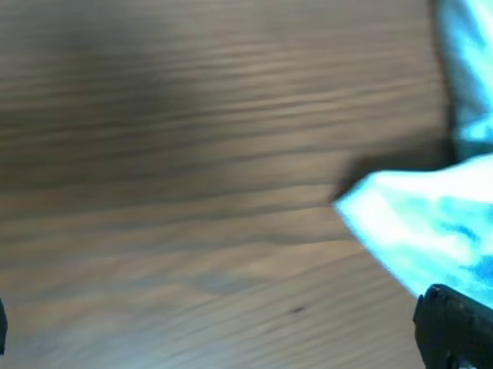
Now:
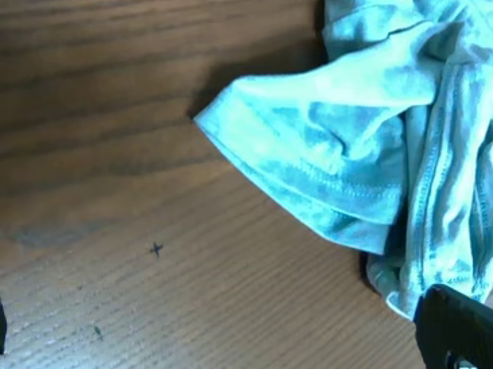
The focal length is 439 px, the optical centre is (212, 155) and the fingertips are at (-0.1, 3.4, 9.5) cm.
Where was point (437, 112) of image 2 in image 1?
out of view
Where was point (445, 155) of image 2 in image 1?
out of view
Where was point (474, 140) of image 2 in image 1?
out of view
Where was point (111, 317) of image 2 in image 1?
[254, 363]
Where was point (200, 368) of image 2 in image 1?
out of view
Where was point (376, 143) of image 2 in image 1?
out of view
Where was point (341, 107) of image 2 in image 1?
[473, 203]
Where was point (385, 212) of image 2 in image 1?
out of view
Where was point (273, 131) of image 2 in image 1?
[405, 220]
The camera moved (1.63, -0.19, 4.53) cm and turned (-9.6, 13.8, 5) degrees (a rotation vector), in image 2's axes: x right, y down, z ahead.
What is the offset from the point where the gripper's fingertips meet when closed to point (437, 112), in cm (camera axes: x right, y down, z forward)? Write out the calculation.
Same point in image 1: out of view, so can't triangulate
Depth ≈ 22.8 cm
Right of the camera = (x - centre x) * depth / focal length = (437 - 212) * 22.8 / 439 = 11.7 cm
Down from the camera = (y - centre y) * depth / focal length = (112 - 155) * 22.8 / 439 = -2.2 cm
Offset = (right, down, depth) - fingertips = (11.7, -2.2, 22.8) - (-0.1, 3.4, 9.5) = (11.8, -5.6, 13.3) cm
If I closed now, would that point be between the fingertips? no
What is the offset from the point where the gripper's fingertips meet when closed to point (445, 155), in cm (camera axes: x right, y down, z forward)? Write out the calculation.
Same point in image 1: out of view, so can't triangulate
Depth ≈ 21.9 cm
Right of the camera = (x - centre x) * depth / focal length = (445 - 212) * 21.9 / 439 = 11.6 cm
Down from the camera = (y - centre y) * depth / focal length = (155 - 155) * 21.9 / 439 = 0.0 cm
Offset = (right, down, depth) - fingertips = (11.6, 0.0, 21.9) - (-0.1, 3.4, 9.5) = (11.7, -3.4, 12.4) cm
If I closed now, would that point be between the fingertips? no
